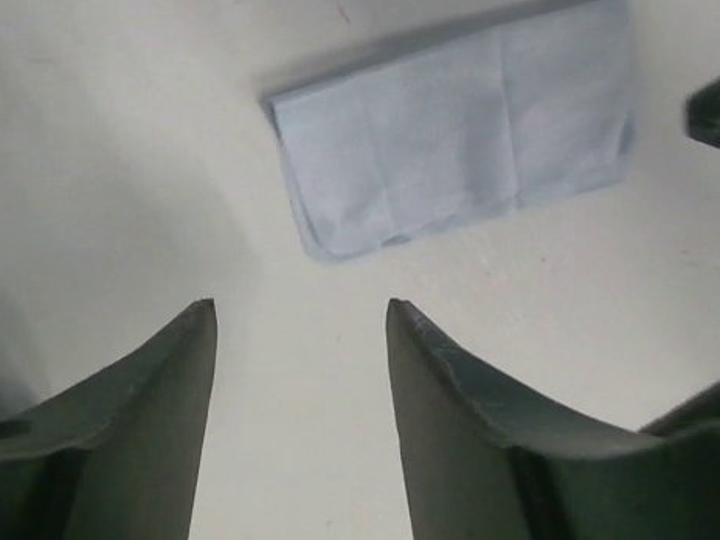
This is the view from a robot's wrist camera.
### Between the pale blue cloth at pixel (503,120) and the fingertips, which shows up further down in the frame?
The fingertips

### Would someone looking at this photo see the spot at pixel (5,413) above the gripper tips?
No

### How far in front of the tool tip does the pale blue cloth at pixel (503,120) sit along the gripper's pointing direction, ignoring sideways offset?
95 millimetres

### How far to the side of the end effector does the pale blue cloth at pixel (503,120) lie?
Right 76 millimetres

